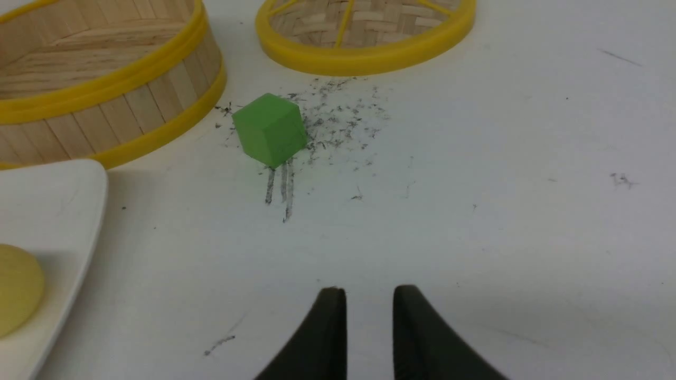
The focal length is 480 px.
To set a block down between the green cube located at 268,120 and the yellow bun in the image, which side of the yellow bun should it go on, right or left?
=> right
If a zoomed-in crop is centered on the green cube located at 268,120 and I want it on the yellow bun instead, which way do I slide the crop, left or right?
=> left
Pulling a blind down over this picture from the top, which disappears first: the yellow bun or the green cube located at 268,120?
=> the green cube
